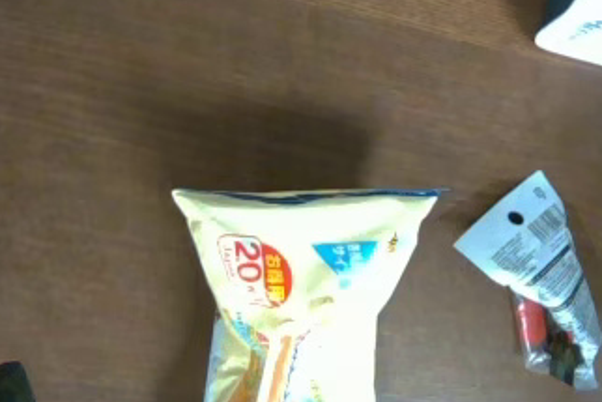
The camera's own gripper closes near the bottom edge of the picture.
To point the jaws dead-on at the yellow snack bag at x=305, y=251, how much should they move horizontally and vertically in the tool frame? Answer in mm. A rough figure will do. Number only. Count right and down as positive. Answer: (-15, 84)
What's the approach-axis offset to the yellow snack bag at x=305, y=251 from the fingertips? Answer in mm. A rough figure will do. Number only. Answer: 171
